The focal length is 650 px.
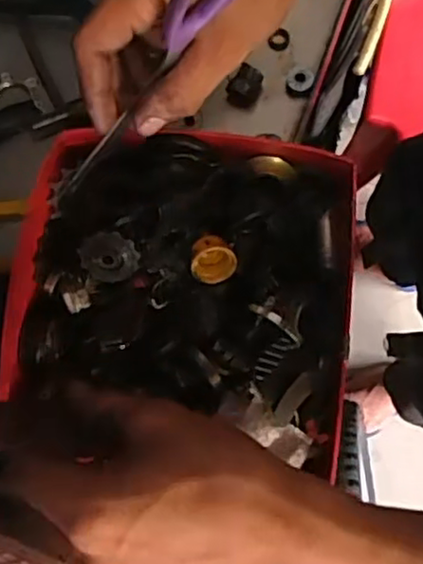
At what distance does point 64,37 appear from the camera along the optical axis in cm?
56.2

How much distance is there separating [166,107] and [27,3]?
1.028 ft

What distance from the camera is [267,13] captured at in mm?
307

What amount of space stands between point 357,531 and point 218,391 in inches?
5.41

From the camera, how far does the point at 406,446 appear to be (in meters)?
1.326

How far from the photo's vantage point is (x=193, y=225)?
43.2cm

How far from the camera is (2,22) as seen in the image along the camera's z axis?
22.00 inches

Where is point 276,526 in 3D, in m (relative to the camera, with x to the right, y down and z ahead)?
(0.027, 0.098, 0.292)

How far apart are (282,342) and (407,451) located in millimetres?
1018

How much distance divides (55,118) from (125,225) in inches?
6.81

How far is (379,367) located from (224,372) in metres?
0.983

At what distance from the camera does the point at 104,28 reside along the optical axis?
0.967ft

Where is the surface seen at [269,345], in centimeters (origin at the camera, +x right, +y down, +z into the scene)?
(3.5, 3.5, 40.4)

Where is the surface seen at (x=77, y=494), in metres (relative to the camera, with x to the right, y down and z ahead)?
(-0.055, 0.084, 0.288)

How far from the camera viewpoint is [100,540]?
28.7 centimetres

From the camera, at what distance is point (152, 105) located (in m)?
0.322

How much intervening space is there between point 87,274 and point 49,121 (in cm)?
17.2

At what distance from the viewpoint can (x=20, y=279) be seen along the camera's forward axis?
0.429 m
